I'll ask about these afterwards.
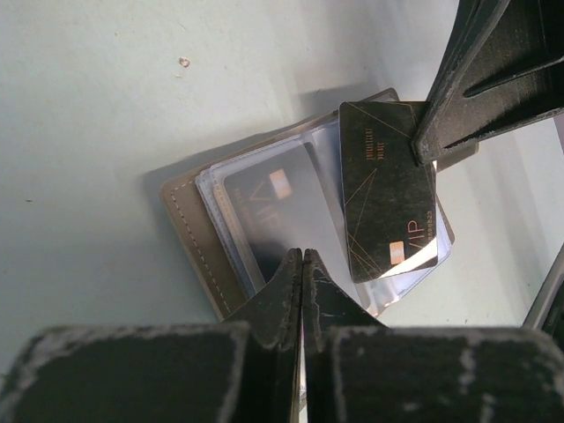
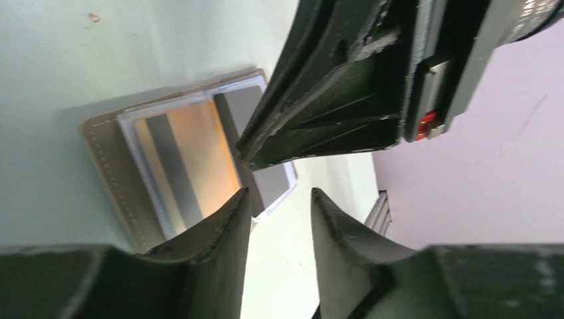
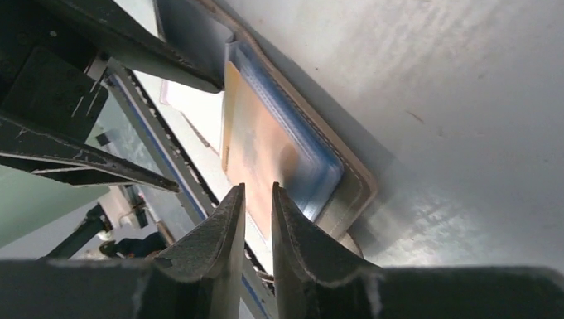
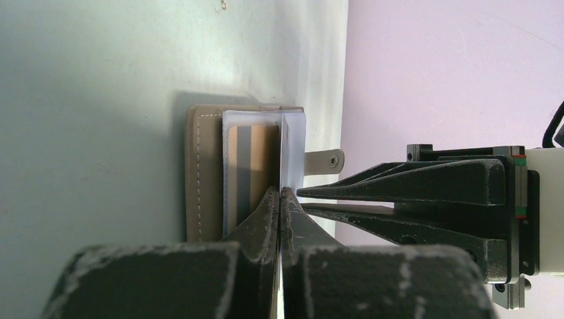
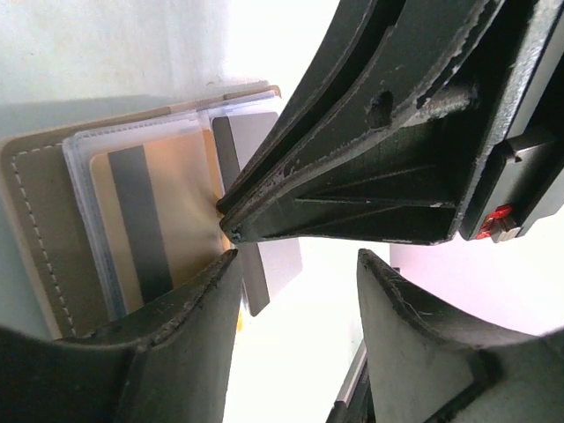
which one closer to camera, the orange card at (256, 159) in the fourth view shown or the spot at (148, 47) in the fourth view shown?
The spot at (148, 47) in the fourth view shown
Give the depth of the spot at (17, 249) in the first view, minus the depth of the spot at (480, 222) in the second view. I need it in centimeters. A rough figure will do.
-49 centimeters
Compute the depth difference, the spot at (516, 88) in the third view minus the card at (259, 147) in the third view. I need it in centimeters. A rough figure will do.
-9 centimeters
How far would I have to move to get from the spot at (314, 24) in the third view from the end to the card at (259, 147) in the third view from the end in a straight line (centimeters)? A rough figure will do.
6 centimeters
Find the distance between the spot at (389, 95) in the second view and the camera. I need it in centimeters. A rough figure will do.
13 centimeters
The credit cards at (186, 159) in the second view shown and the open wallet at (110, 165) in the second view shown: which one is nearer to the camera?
The open wallet
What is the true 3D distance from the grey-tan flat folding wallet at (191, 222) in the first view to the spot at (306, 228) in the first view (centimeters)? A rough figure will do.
5 centimeters
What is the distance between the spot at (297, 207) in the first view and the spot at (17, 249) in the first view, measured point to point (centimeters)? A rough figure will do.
9 centimeters
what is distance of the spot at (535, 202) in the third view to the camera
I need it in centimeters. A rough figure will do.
9 centimeters
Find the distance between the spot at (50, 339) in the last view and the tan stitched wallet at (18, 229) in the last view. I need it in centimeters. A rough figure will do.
3 centimeters
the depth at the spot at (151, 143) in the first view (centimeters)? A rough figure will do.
14 centimeters
